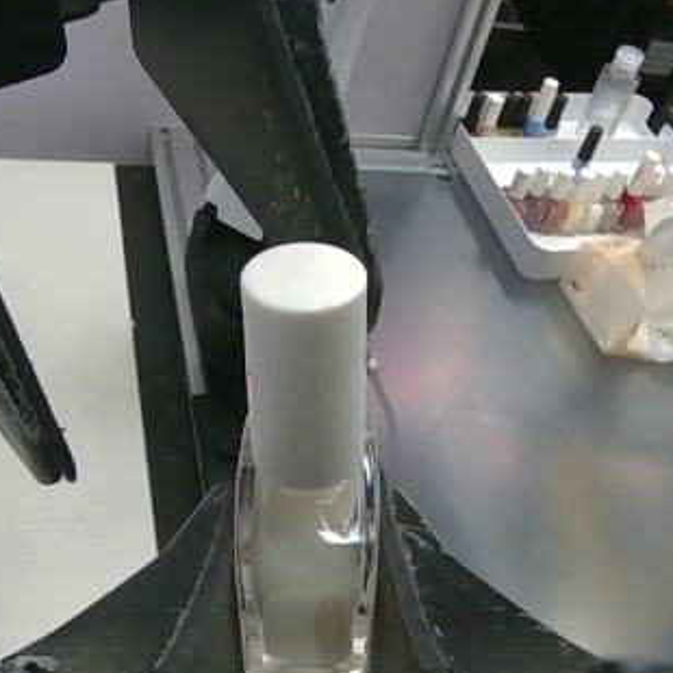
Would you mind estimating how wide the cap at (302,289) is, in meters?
0.015

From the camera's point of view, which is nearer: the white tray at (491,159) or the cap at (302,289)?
cap

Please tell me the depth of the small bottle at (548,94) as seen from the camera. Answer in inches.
34.9

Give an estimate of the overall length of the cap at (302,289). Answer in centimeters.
3.3

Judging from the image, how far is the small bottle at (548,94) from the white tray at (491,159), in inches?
3.5

